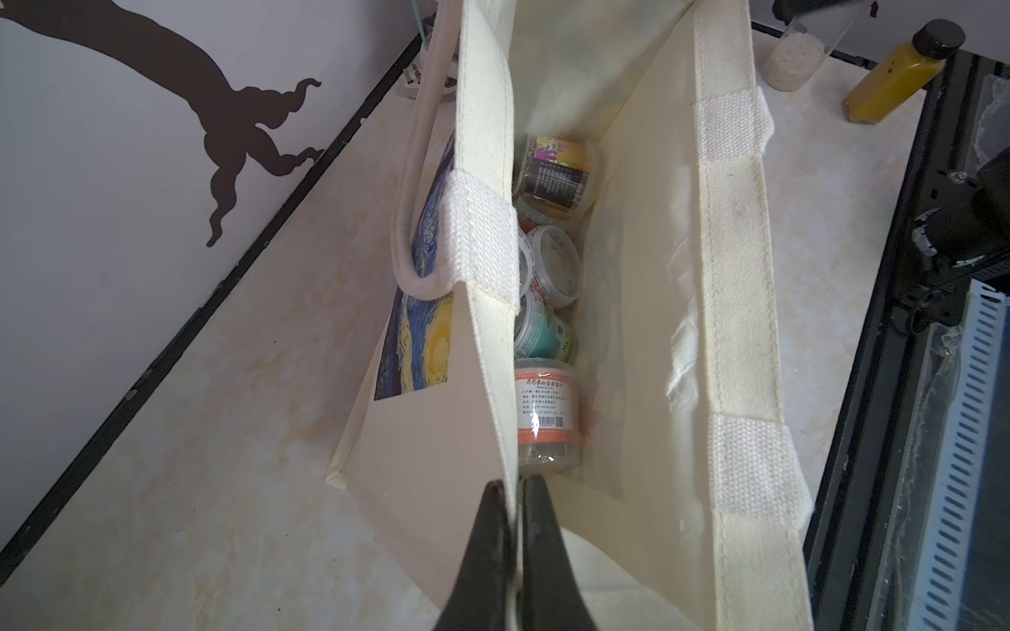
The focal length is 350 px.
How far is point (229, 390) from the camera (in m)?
0.412
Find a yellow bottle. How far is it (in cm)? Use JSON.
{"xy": [917, 60], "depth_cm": 41.9}
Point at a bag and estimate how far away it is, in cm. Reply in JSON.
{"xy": [682, 505], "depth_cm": 16.0}
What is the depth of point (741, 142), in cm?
19.5
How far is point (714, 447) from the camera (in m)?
0.155
